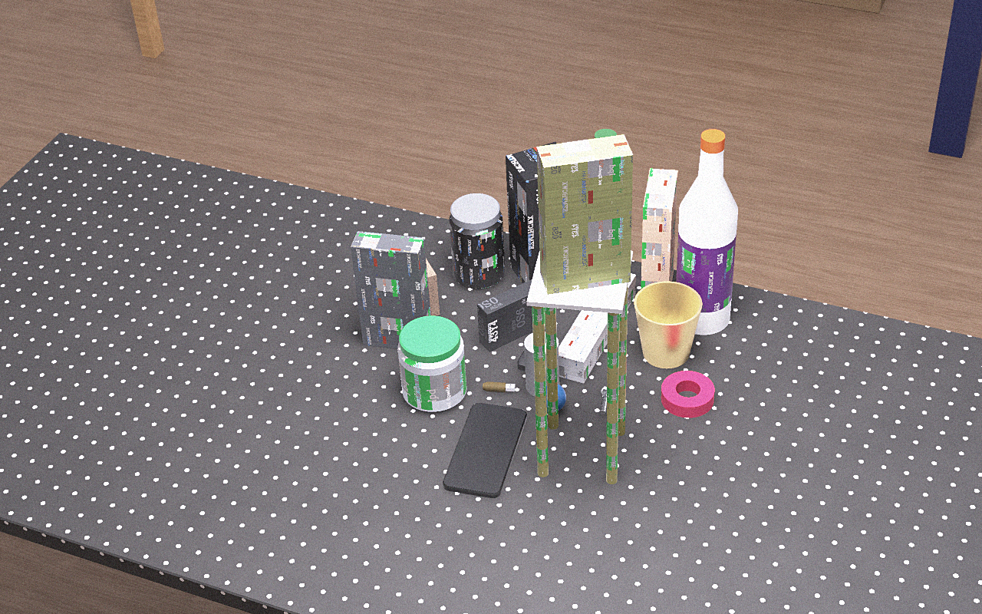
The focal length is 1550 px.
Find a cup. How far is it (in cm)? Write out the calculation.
Position in the image: (667, 322)
Opposite edges: (664, 281), (678, 366)
Apparent size = √((678 - 664)² + (366 - 281)²) = 86 px
Physical size ≈ 11.5 cm
Depth = focal length × physical size / apparent size = 1550 × 11.5 / 86 = 207.3 cm
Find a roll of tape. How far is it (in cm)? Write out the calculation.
Position in the image: (684, 403)
Opposite edges: (661, 394), (713, 394)
Apparent size = 713 - 661 = 52 px
Physical size ≈ 6.7 cm
Depth = focal length × physical size / apparent size = 1550 × 6.7 / 52 = 199.7 cm
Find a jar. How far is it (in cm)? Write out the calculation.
Position in the image: (432, 364)
Opposite edges: (427, 316), (437, 410)
Apparent size = √((437 - 427)² + (410 - 316)²) = 95 px
Physical size ≈ 12.3 cm
Depth = focal length × physical size / apparent size = 1550 × 12.3 / 95 = 200.7 cm
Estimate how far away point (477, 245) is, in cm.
215.3
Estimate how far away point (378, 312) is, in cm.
208.4
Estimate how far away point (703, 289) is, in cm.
206.5
